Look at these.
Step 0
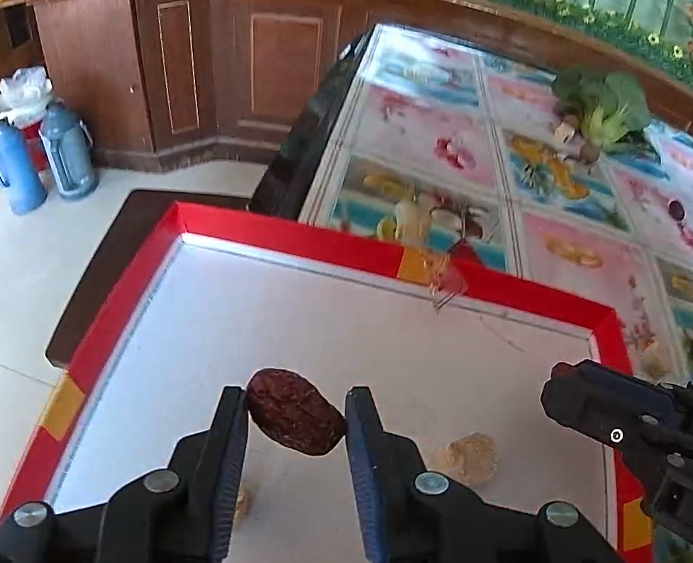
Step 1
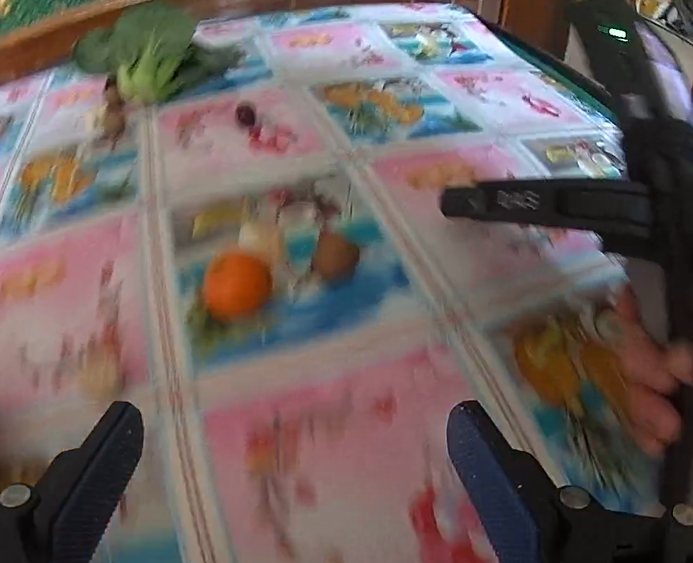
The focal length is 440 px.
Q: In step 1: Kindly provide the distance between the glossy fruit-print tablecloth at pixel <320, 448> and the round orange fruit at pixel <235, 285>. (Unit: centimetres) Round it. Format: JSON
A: {"value_cm": 8}
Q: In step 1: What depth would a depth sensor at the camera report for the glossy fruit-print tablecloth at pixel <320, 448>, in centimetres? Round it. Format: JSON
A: {"value_cm": 17}
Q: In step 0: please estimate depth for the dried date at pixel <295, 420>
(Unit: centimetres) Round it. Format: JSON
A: {"value_cm": 11}
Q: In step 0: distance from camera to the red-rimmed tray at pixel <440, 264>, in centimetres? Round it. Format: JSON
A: {"value_cm": 21}
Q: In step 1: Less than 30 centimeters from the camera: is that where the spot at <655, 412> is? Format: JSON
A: {"value": true}
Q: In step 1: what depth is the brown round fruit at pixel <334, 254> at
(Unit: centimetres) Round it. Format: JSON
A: {"value_cm": 22}
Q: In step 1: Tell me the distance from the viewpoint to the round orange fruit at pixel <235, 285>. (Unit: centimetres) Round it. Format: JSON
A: {"value_cm": 19}
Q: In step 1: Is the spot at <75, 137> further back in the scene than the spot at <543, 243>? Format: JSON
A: {"value": true}
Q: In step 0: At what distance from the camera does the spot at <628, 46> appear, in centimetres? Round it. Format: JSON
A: {"value_cm": 102}
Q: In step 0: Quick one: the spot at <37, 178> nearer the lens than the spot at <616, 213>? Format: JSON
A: {"value": false}
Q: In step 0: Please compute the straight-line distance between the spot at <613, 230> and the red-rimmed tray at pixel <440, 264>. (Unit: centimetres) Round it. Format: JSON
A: {"value_cm": 22}
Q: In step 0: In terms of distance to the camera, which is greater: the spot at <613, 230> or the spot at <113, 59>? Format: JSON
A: {"value": "spot at <113, 59>"}
